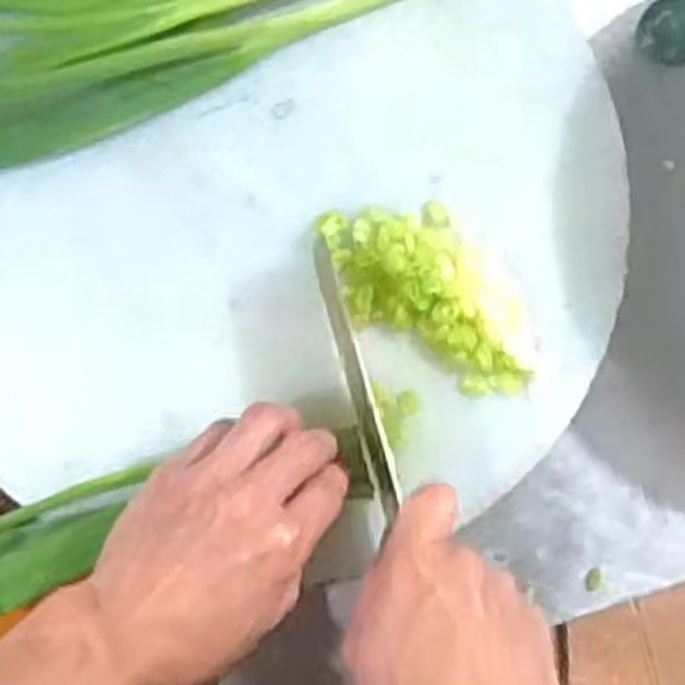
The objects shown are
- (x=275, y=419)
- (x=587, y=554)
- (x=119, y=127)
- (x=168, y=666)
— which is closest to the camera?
(x=168, y=666)

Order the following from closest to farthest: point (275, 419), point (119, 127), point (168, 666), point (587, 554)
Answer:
point (168, 666), point (275, 419), point (119, 127), point (587, 554)

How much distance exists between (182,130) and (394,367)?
15.3cm

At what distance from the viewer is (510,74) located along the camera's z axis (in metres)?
0.53

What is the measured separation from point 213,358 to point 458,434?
0.416ft

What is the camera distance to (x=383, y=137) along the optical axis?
0.52 m

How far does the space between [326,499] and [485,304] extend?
0.14 metres

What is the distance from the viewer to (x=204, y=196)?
0.50m

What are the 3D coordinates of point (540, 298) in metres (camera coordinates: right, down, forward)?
(0.100, -0.022, 0.527)

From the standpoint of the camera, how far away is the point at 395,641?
40.5 cm

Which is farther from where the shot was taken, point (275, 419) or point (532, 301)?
point (532, 301)

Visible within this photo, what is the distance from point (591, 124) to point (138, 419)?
0.27 meters

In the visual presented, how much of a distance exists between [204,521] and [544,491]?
20.7 cm

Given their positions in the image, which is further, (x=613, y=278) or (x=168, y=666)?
(x=613, y=278)

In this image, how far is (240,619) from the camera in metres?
0.40

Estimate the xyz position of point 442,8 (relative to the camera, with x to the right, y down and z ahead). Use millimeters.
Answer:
(51, -169, 529)

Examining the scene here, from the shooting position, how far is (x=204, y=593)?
0.40 m

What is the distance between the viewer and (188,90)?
1.622 feet

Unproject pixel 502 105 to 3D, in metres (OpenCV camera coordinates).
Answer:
(0.081, -0.120, 0.529)

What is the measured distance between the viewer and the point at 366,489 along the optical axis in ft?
1.64

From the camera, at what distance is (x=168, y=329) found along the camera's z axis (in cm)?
49.3

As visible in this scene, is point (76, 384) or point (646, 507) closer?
point (76, 384)

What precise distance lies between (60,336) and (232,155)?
0.391 ft
